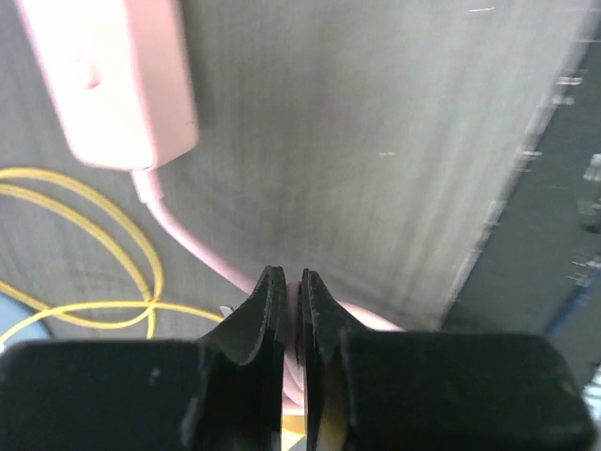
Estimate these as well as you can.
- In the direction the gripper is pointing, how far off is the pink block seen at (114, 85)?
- 1.6 inches
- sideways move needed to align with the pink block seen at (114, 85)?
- Left: 2.5 inches
